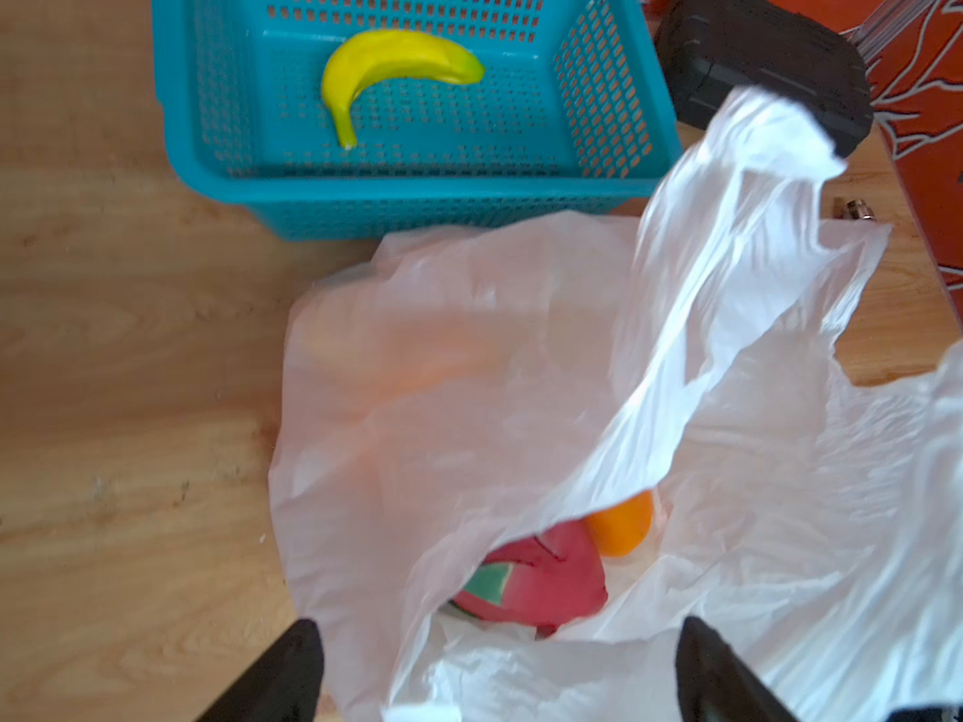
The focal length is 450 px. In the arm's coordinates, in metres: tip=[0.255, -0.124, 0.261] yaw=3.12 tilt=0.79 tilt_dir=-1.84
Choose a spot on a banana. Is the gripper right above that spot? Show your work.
Banana: pixel (376, 57)
Where the gripper would land: (406, 566)
Offset right in the image ≈ -0.050 m
Offset up in the image ≈ 0.386 m
Image right, in the arm's axes = (cos(yaw), sin(yaw)) = (cos(3.12), sin(3.12)) = (-1.000, 0.022)
Image up, in the arm's axes = (-sin(yaw), cos(yaw)) = (-0.022, -1.000)
Move = offset right · image right + offset up · image up = -0.050 · (-1.000, 0.022) + 0.386 · (-0.022, -1.000) = (0.042, -0.387) m
New position = tip + move = (0.255, -0.124) + (0.042, -0.387) = (0.297, -0.511) m
Length of the move = √(0.042² + (-0.387)²) = 0.389 m
Lined up (within 0.02 m)? 0.389 ≥ 0.02, so no
